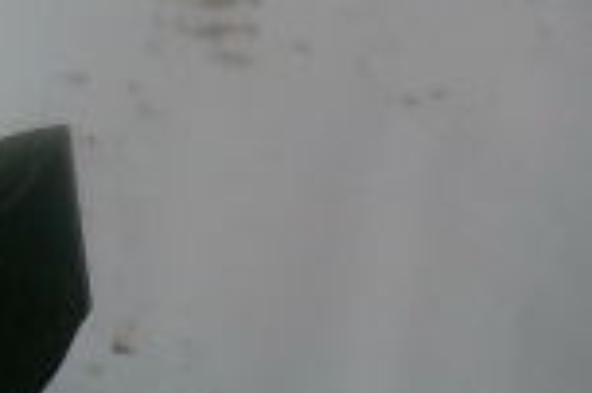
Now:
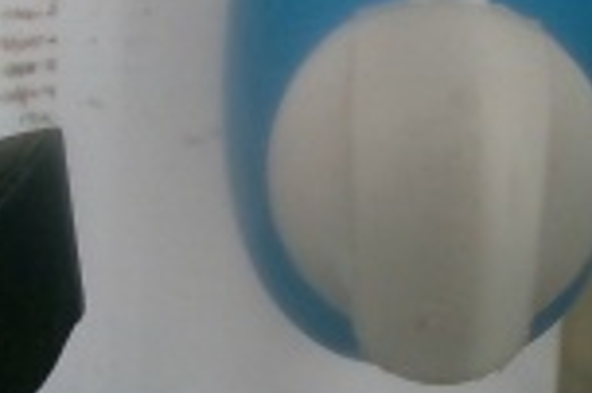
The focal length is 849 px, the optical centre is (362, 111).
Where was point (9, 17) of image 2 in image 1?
out of view
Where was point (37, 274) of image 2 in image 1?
on the gripper
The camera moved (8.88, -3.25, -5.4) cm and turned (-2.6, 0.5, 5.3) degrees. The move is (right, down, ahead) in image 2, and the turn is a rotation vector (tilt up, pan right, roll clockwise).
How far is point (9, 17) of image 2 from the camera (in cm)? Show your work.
Same point in image 1: out of view, so can't triangulate
Depth by eye: about 36.8 cm
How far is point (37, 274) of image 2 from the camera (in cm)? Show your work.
Same point in image 1: it moves with the camera, so can't triangulate
Depth by eye: about 8.7 cm
